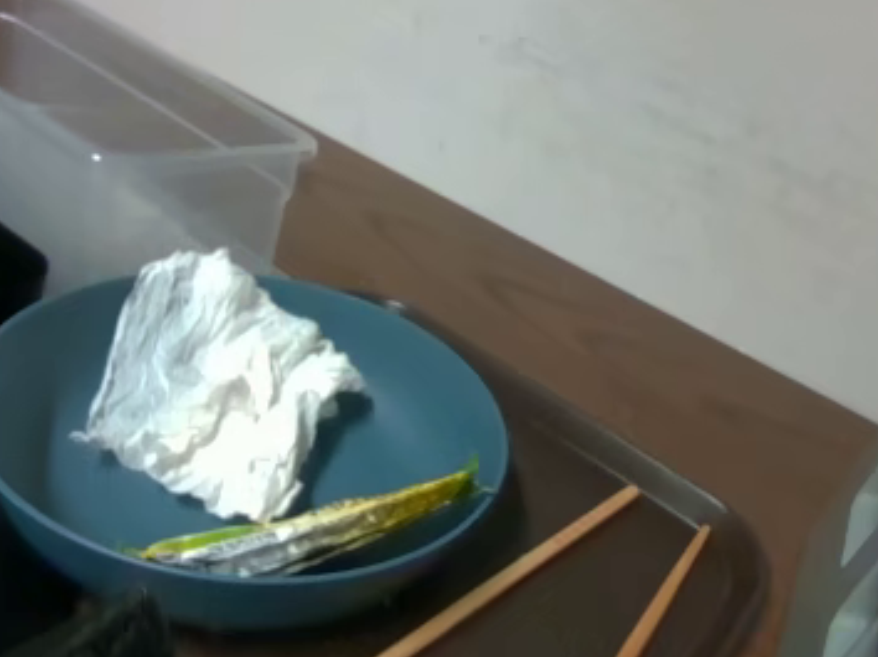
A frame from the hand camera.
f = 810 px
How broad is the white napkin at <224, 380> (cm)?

Something like 10.1 cm.

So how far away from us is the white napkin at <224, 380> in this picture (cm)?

The white napkin at <224, 380> sits about 35.3 cm away.

